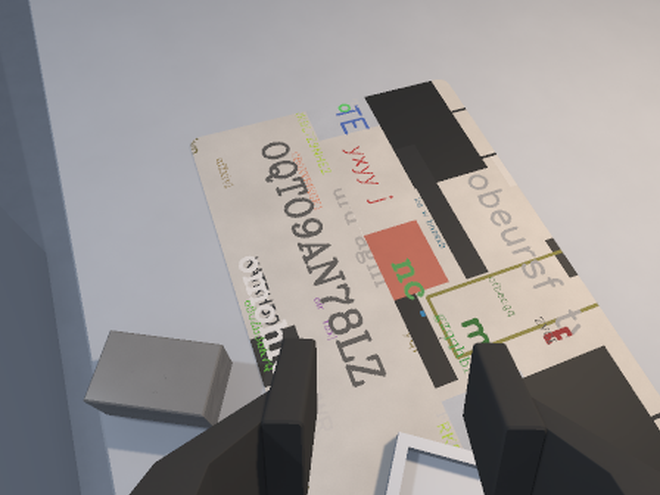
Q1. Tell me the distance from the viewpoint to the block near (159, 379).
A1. 29.1 cm or so.

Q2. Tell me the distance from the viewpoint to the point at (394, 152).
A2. I'd say 43.2 cm.

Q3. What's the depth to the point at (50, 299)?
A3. About 125.8 cm.

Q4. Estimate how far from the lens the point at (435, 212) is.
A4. About 39.8 cm.

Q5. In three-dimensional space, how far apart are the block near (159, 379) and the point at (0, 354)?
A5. Roughly 82.5 cm.

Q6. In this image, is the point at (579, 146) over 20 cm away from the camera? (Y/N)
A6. Y

